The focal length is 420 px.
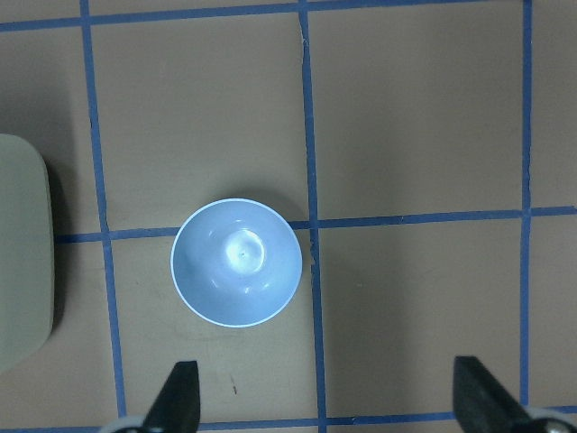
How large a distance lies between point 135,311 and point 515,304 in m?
0.44

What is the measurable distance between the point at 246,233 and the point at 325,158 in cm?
12.4

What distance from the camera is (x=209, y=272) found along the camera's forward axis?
0.47 meters

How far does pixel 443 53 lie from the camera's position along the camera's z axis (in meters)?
0.46

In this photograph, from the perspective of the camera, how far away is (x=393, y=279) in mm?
483

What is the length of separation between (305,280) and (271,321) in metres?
0.06

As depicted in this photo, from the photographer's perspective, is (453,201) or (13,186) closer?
(13,186)

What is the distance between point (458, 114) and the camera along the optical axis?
463 millimetres

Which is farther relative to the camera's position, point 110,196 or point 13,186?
point 110,196

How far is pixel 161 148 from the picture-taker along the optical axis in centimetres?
47.2

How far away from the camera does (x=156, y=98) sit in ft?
1.53

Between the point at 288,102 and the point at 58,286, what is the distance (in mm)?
341

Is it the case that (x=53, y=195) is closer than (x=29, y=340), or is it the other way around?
(x=29, y=340)

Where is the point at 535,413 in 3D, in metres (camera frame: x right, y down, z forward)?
(0.291, 0.233, 0.495)

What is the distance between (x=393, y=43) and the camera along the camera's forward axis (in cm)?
45.6

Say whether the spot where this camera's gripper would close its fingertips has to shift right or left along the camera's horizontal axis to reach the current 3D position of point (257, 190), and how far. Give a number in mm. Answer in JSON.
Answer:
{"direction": "left", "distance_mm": 51}

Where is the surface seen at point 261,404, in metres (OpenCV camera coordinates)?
(-0.036, 0.224, 0.502)

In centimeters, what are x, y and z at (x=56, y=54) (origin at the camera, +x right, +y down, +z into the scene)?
(-26.0, -18.1, 46.2)

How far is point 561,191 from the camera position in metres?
0.47

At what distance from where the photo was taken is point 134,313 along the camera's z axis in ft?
1.62

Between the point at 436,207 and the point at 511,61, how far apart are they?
0.580 ft

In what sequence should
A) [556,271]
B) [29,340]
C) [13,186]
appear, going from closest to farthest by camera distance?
[13,186] → [29,340] → [556,271]

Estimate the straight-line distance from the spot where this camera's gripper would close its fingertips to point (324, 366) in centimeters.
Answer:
35.7

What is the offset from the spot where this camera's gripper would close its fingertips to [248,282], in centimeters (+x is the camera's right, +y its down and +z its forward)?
(-6.2, 1.7, 32.3)

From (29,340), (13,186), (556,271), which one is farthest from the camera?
(556,271)

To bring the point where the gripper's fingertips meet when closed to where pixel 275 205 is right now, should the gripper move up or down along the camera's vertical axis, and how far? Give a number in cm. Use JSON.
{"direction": "up", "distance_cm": 7.2}

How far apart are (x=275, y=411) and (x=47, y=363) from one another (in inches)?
10.98
